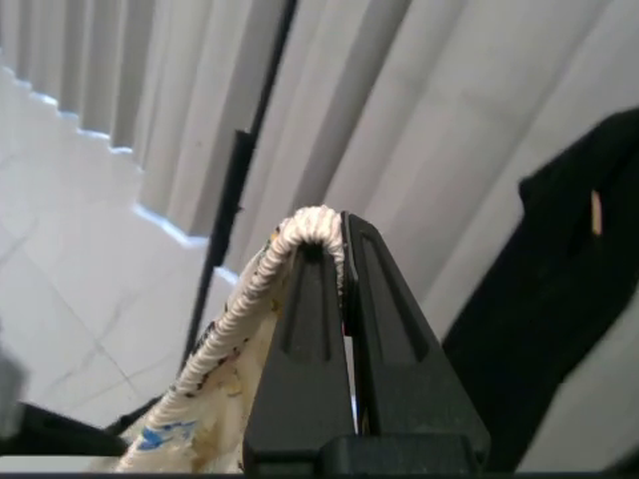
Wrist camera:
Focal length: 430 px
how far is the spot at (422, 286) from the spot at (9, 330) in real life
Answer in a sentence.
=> They're about 108.2 centimeters apart.
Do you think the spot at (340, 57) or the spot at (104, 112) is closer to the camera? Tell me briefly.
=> Looks like the spot at (340, 57).
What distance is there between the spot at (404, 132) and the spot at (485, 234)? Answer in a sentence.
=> I'd say 33.1 centimeters.
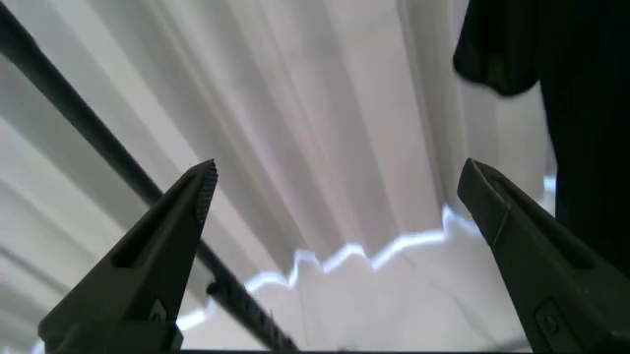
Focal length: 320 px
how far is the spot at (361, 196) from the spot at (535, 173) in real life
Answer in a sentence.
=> They're about 63.6 centimeters apart.
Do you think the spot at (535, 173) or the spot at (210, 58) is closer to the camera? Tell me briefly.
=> Looks like the spot at (210, 58).
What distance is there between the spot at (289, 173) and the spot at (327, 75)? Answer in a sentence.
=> I'd say 32.9 centimeters.
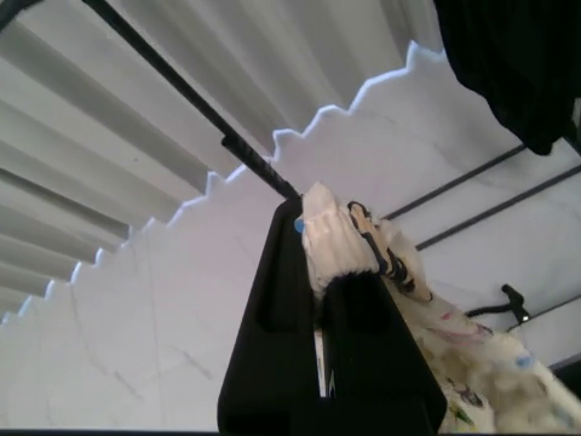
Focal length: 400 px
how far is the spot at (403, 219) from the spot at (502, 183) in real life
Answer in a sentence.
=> They're about 29.8 centimeters apart.
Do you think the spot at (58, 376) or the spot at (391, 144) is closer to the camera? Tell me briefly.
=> Looks like the spot at (391, 144).
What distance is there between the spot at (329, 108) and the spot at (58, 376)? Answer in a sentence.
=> I'd say 159.5 centimeters.
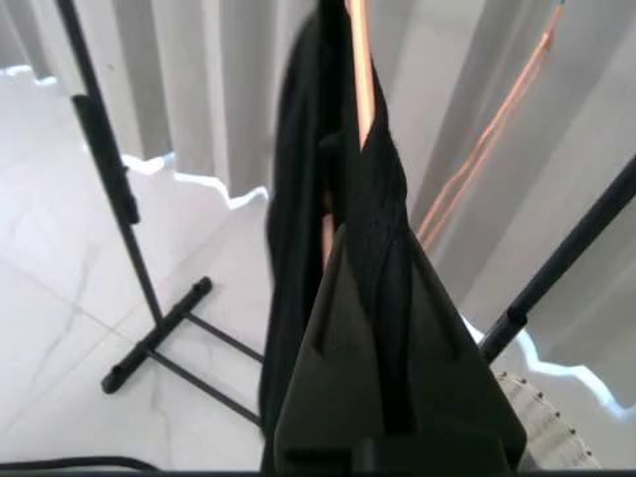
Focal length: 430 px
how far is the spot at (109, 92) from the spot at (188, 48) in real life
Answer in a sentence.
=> They're about 38.5 centimeters apart.
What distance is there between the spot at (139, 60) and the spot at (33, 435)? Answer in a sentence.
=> I'd say 104.0 centimeters.
